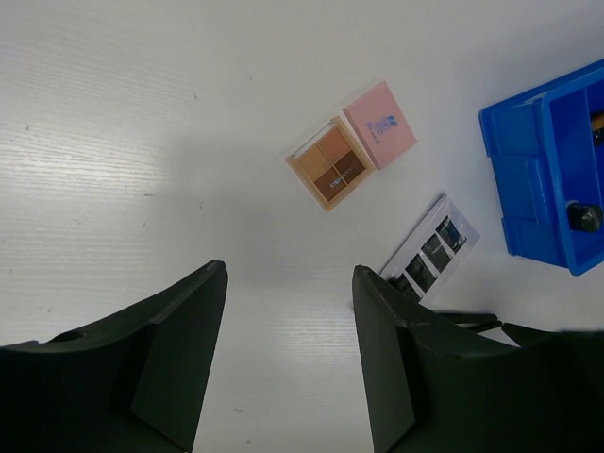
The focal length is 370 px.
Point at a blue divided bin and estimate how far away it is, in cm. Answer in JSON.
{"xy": [548, 164], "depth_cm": 36.4}
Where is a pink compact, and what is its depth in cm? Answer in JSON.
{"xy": [376, 118], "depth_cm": 37.5}
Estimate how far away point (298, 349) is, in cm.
39.2
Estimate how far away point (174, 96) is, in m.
0.318
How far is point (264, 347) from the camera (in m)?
0.380
